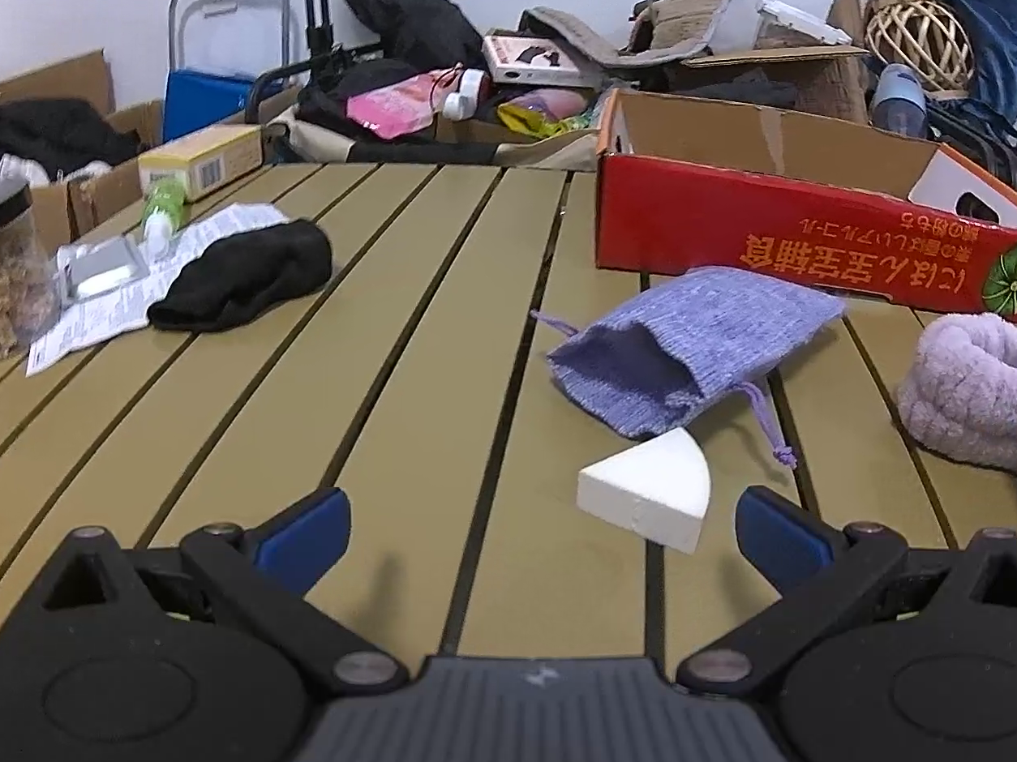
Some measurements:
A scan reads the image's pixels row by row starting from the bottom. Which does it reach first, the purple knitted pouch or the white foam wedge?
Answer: the white foam wedge
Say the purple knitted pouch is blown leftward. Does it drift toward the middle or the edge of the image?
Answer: the middle
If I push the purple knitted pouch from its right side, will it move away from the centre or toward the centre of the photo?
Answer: toward the centre
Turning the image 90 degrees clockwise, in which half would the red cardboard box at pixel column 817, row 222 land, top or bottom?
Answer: bottom
